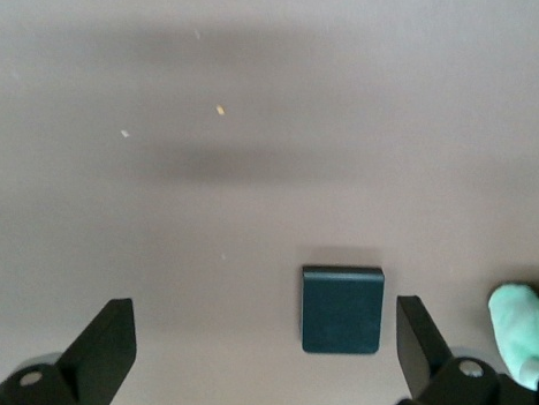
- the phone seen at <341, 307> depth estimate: 39.5cm
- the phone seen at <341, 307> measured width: 7.1cm
